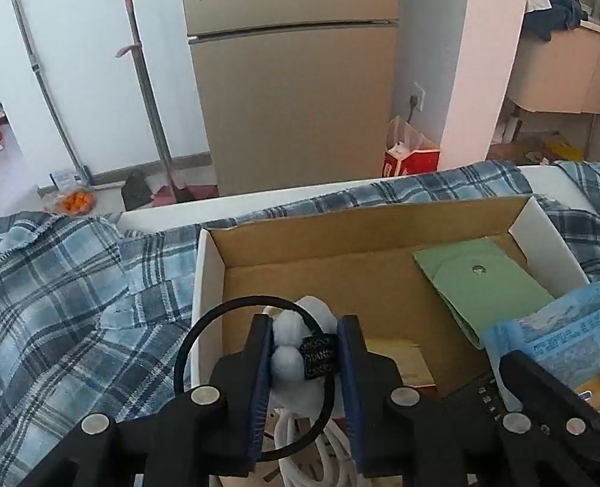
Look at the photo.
Query: Camera-to-surface at (220,486) range in mm? A rough figure will do. Reply in plain English.
Result: The z-distance from the camera to the surface at (220,486) is 131 mm.
Query: Report the depth value at the surface at (151,325). [mm] A rough figure will do. Reply in plain English.
Result: From the lens, the surface at (151,325) is about 223 mm away.
Query: How far from the camera would you say the surface at (583,28) is in mm? A rough figure will do. Reply in plain English.
Result: The distance from the camera to the surface at (583,28) is 839 mm.
Query: The surface at (395,383) — depth in mm? A rough figure will do. Reply in plain English.
Result: From the viewpoint of this photo, the surface at (395,383) is 85 mm away.
Query: What distance separates the surface at (187,14) from the surface at (395,383) in mm? A rough figure will do. Reply in plain English.
Result: Between the surface at (187,14) and the surface at (395,383), the distance is 858 mm.
Query: What depth would a depth sensor at the camera report for the surface at (229,368) in mm? A rough figure will do. Reply in plain English.
Result: The surface at (229,368) sits 91 mm from the camera.
Query: Please give distance of the surface at (583,28) from the surface at (229,368). [mm] A rough figure will do. Reply in plain English.
Result: The Euclidean distance from the surface at (583,28) to the surface at (229,368) measures 1488 mm.
